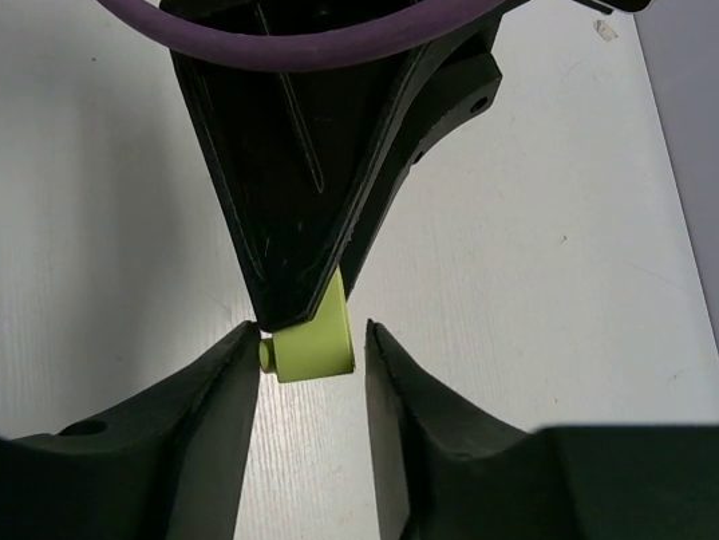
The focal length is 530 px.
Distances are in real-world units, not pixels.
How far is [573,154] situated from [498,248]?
14.5 centimetres

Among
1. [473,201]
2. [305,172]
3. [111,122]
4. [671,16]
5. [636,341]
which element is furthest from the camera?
[671,16]

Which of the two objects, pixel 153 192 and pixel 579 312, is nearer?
pixel 153 192

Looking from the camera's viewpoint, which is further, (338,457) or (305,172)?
(338,457)

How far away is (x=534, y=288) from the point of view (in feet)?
1.577

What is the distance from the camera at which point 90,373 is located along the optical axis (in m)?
0.333

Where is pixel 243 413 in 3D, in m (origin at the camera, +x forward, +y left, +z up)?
(0.124, 0.028, -0.034)

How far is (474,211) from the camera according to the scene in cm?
47.6

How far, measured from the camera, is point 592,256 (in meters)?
0.514

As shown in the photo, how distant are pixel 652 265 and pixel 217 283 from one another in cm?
43.2

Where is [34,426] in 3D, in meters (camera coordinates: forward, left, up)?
(0.315, 0.204, -0.098)

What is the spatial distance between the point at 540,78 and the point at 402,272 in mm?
271

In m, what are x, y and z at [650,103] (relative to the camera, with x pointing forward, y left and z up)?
(0.598, -0.324, 0.185)

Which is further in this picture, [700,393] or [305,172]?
[700,393]

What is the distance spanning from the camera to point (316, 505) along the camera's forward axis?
1.204 ft

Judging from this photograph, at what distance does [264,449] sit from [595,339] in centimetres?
31.8

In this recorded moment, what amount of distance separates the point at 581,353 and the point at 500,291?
98 millimetres

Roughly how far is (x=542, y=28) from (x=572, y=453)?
2.033ft

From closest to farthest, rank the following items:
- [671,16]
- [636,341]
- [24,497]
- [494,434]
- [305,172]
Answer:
[24,497], [494,434], [305,172], [636,341], [671,16]

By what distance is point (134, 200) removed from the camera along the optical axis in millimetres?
369

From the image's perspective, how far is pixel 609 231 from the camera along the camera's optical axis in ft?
1.742

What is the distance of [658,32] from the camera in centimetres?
61.3

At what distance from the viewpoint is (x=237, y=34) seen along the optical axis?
121 millimetres
